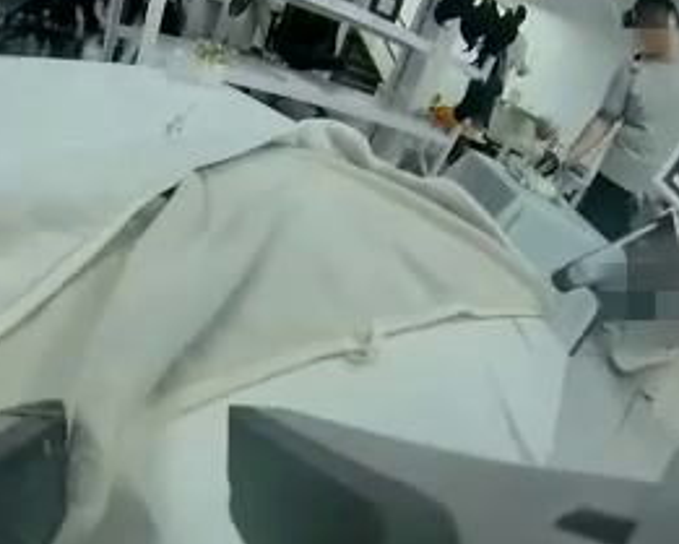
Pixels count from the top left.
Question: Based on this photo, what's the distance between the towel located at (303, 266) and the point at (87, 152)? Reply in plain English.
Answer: Roughly 7.4 inches.

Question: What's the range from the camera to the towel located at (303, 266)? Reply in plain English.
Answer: The towel located at (303, 266) sits about 10.3 inches away.

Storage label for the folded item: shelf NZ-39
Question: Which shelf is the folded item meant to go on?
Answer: Shelf NZ-39

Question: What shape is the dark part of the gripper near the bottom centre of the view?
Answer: It is a blocky, angular wedge with a slanted top edge.

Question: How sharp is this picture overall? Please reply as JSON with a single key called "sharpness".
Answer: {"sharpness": "blurry"}

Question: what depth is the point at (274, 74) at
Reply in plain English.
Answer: The camera is 63.1 inches from the point at (274, 74).

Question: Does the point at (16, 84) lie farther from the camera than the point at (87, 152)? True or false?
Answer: True

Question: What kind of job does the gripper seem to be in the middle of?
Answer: It seems to be handling or folding a piece of pale fabric on a white surface.

